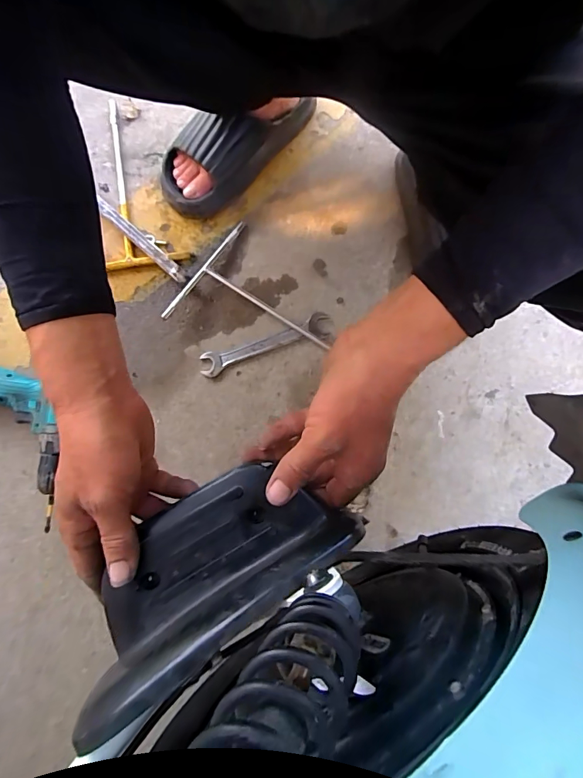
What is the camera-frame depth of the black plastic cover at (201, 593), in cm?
27.0
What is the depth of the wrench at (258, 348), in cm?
59.3
